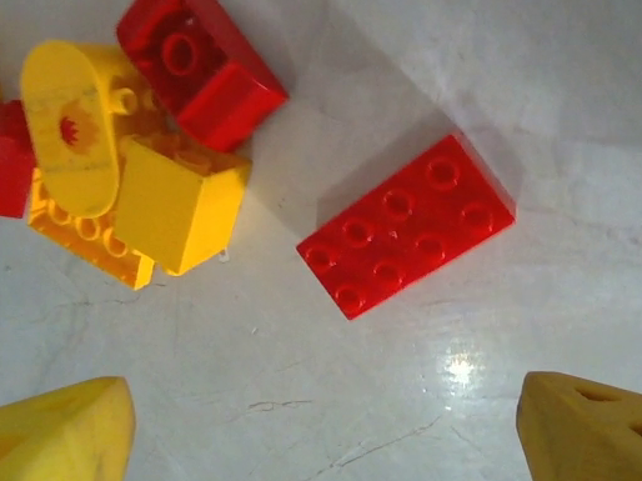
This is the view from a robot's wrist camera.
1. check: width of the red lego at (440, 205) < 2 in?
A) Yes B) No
A) Yes
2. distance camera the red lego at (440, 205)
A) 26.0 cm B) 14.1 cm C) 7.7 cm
B) 14.1 cm
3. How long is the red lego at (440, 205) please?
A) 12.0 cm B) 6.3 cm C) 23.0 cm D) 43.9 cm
B) 6.3 cm
